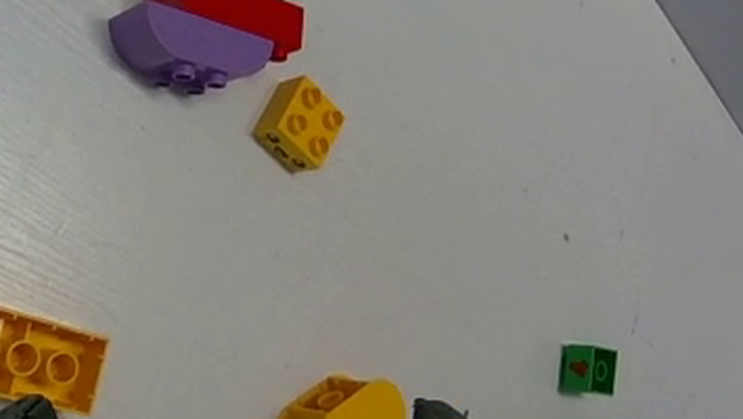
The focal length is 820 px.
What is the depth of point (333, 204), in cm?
42.3
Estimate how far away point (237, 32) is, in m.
0.344
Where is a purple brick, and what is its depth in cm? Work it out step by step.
Pixel: (185, 53)
Edge pixels: (110, 28), (251, 75)
Span in pixels = sqrt((251 - 110)**2 + (75 - 28)**2) = 149 px
Physical span ~ 6.1 cm
Distance = focal length * physical span / span in pixels = 820 * 6.1 / 149 = 33.6 cm
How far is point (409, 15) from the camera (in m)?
0.453
